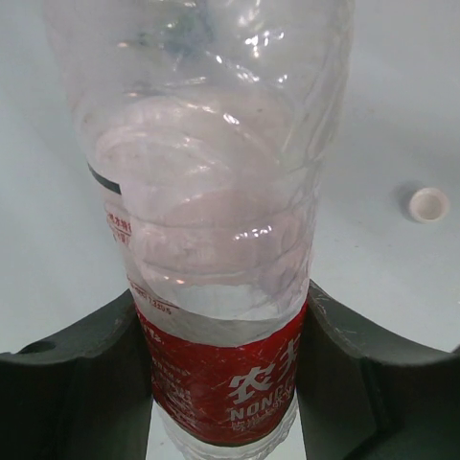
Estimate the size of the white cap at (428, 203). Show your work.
Real size ~ 3.2 cm
Edge pixels: (428, 188), (428, 222)
Size in the image = 222 - 188 = 34 px
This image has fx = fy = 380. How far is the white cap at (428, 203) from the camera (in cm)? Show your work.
Distance = focal length * real size / size in the image = 380 * 3.2 / 34 = 35.8 cm
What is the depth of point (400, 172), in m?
0.357
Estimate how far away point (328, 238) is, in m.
0.359
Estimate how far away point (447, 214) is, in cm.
34.1
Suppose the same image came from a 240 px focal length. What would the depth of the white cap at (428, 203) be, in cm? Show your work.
Distance = focal length * real size / size in the image = 240 * 3.2 / 34 = 22.6 cm
